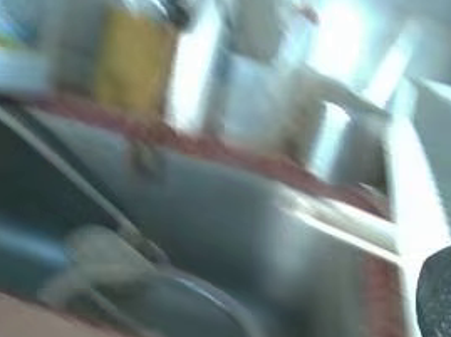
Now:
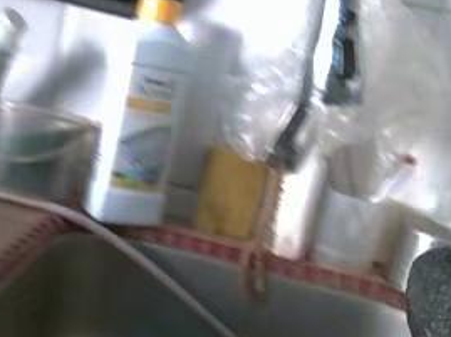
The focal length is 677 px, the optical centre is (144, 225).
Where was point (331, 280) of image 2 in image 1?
[234, 160]
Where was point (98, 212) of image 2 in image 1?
out of view
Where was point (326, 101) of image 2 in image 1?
out of view
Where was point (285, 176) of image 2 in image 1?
[180, 38]
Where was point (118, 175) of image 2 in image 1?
out of view
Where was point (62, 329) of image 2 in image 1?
out of view
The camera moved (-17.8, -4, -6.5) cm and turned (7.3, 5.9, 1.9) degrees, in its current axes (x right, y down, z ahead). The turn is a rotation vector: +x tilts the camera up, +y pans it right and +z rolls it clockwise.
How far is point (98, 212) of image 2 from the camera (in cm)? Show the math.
Match in image 1: out of view, so can't triangulate
Depth by eye ~ 68.6 cm
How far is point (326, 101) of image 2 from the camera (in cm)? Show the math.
Match in image 1: out of view, so can't triangulate
Depth by eye ~ 53.3 cm
